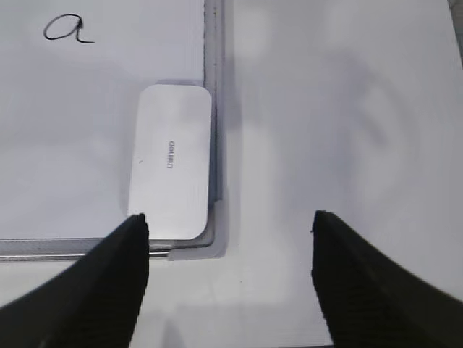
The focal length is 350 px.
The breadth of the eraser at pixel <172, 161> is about 64 mm.
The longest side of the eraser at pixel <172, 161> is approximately 136 mm.
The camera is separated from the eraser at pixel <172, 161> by 292 mm.
